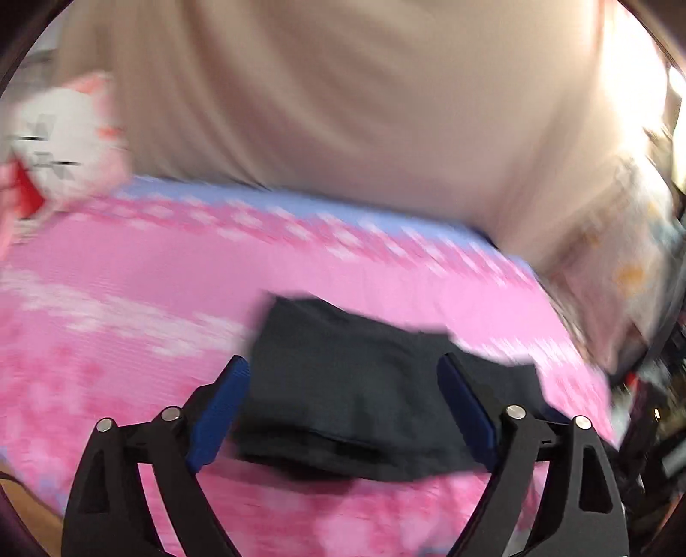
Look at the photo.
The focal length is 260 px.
camera to point (x=379, y=342) distance pls
A) 54 cm
B) 31 cm
C) 95 cm
D) 168 cm
Answer: B
Tell me the distance from the viewpoint to point (x=217, y=154).
A) 48 cm
B) 80 cm
Answer: A
How far does point (x=379, y=342) sit from point (x=217, y=154)?
A) 51 cm
B) 73 cm
Answer: A
Tell me how far into the scene point (x=354, y=206) sits, measured from the camera.
A) 29 cm
B) 123 cm
C) 60 cm
Answer: C
How far is point (x=329, y=449) beyond point (x=224, y=498) as seen from the camera?
A) 3 cm
B) 6 cm
Answer: B
Checking: how far is point (x=347, y=281) from my camera right now?
A) 172 cm
B) 39 cm
C) 82 cm
D) 359 cm
Answer: B
